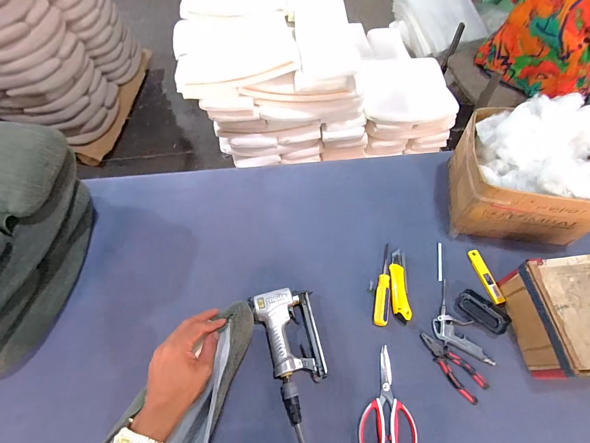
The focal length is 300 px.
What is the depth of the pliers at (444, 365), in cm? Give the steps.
Edges: (421, 332), (476, 404)
Actual span parallel to the image plane ~ 18.7 cm
Span in the image = sqrt((476 - 421)**2 + (404 - 332)**2) = 91 px
Distance from the camera = focal length * actual span / span in the image = 300 * 18.7 / 91 = 61.6 cm
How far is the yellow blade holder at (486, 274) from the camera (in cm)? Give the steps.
Edges: (470, 250), (501, 305)
Actual span parallel to the image plane ~ 14.9 cm
Span in the image = sqrt((501 - 470)**2 + (305 - 250)**2) = 63 px
Distance from the camera = focal length * actual span / span in the image = 300 * 14.9 / 63 = 71.0 cm
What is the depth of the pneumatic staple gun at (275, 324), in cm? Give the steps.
Edges: (294, 292), (316, 381)
Actual span parallel to the image plane ~ 19.1 cm
Span in the image = sqrt((316 - 294)**2 + (381 - 292)**2) = 92 px
Distance from the camera = focal length * actual span / span in the image = 300 * 19.1 / 92 = 62.3 cm
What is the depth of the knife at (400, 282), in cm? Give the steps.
Edges: (394, 251), (405, 324)
Actual span parallel to the image plane ~ 17.0 cm
Span in the image = sqrt((405 - 394)**2 + (324 - 251)**2) = 74 px
Distance from the camera = focal length * actual span / span in the image = 300 * 17.0 / 74 = 68.9 cm
